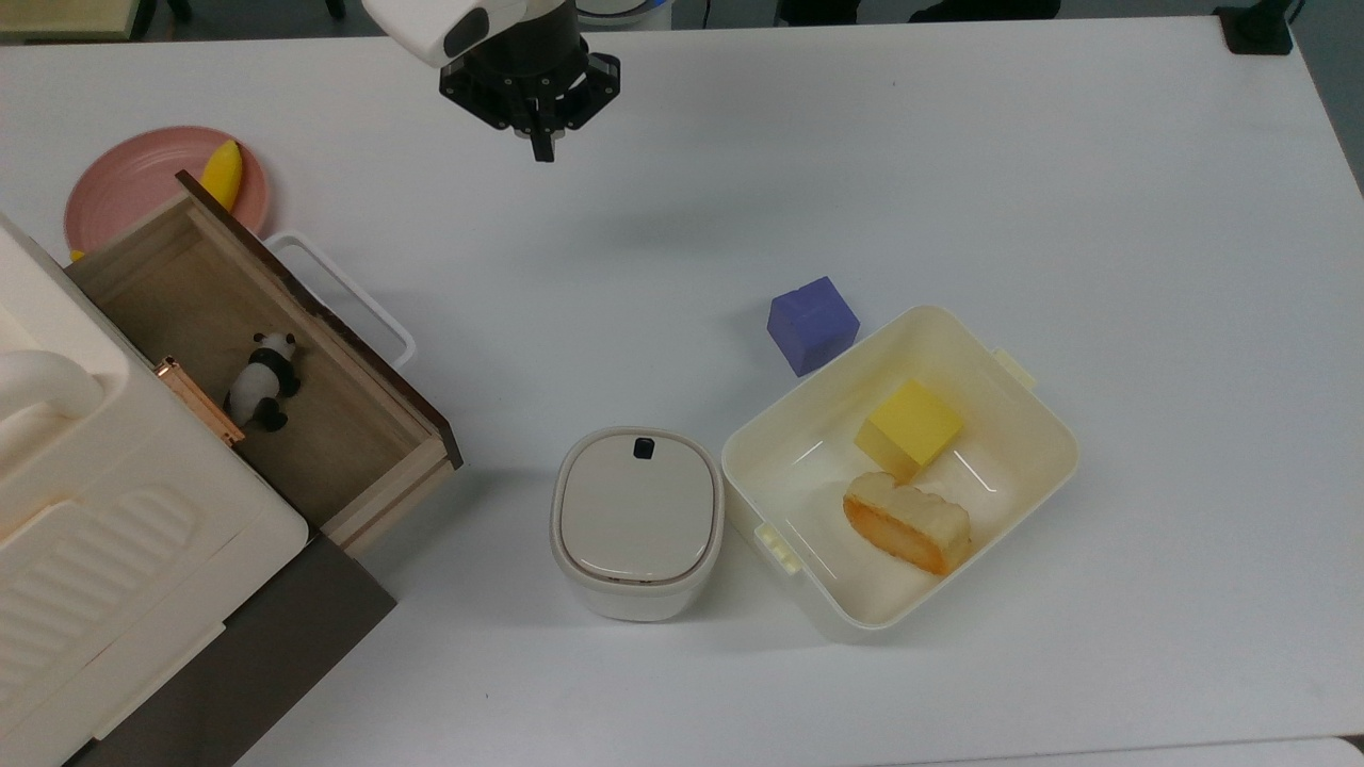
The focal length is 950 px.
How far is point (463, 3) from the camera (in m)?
0.52
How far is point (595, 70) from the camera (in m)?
0.65
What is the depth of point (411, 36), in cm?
52.5
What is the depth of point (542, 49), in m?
0.59
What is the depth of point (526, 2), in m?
0.55
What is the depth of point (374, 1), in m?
0.53
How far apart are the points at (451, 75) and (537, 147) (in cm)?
8.9
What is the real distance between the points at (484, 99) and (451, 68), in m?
0.03
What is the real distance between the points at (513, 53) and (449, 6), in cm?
7.2
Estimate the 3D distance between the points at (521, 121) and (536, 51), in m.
0.10
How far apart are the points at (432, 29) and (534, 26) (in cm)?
7.3
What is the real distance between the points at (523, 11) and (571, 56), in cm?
8.1
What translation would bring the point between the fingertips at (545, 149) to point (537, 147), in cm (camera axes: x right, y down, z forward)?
-0.3, 0.4, -2.1
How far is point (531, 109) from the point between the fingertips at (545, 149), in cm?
4.7
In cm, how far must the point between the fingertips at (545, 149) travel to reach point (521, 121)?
5.3
